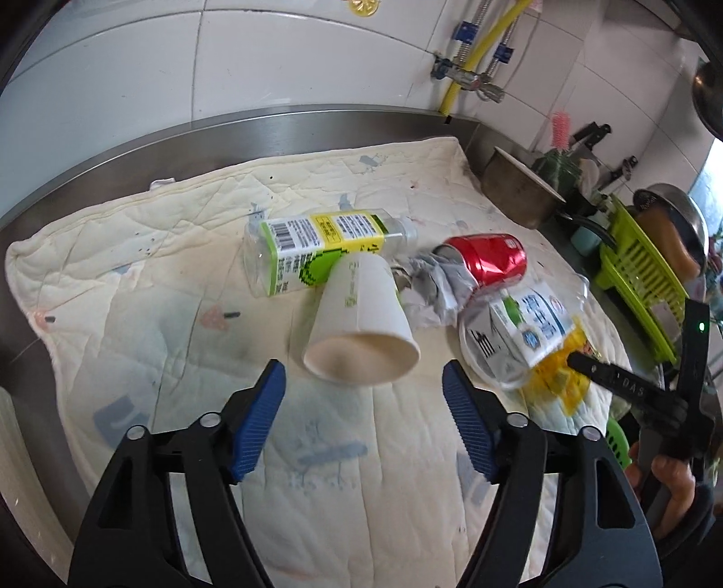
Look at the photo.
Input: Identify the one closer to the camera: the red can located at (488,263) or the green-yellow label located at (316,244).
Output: the green-yellow label
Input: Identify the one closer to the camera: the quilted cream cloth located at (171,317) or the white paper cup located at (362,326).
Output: the white paper cup
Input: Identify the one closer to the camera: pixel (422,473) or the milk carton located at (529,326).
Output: pixel (422,473)
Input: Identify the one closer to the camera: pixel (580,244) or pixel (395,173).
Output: pixel (395,173)
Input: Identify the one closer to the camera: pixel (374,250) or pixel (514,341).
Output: pixel (514,341)
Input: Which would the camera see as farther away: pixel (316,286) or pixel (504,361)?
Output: pixel (316,286)
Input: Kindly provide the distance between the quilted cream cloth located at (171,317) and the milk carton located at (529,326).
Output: roughly 12 in
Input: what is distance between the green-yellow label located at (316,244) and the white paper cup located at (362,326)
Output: roughly 3 in
